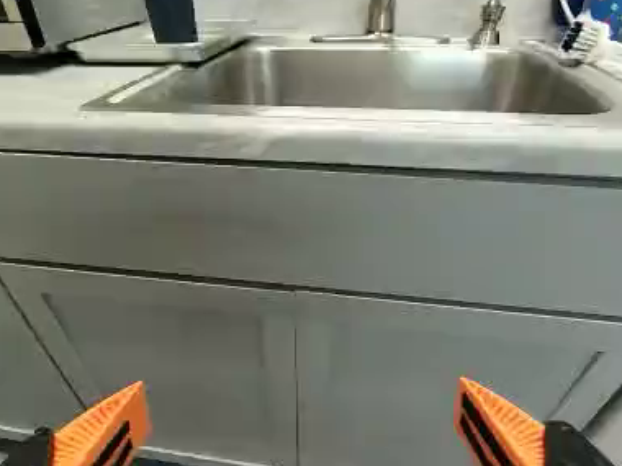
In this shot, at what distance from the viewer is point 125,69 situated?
2.037 feet

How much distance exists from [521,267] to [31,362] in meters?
0.822

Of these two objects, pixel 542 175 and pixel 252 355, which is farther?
pixel 252 355

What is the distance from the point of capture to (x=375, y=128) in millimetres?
404

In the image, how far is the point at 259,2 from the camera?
0.868m

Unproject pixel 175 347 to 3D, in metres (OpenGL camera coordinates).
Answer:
(-0.223, -0.188, -0.616)

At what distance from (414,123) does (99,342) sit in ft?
1.946

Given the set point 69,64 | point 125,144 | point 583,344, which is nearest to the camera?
point 125,144

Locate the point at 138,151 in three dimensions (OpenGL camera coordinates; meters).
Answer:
(-0.189, 0.087, -0.444)

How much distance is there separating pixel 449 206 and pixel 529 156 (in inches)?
3.31

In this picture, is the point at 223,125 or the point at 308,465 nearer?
the point at 223,125

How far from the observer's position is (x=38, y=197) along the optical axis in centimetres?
51.2

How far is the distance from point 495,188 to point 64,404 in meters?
0.862

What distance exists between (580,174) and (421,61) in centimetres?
44.0

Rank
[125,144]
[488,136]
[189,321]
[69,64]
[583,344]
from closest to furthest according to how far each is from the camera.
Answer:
1. [488,136]
2. [125,144]
3. [583,344]
4. [189,321]
5. [69,64]

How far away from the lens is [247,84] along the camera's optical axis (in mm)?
787

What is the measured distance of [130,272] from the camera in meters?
0.565

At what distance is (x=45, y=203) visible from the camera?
51.6 centimetres

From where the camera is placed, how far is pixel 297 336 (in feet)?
1.869

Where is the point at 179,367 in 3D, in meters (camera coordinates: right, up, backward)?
(-0.226, -0.228, -0.633)

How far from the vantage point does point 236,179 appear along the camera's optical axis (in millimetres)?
449

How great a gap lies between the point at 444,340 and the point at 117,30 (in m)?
0.790

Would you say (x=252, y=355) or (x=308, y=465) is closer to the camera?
(x=252, y=355)
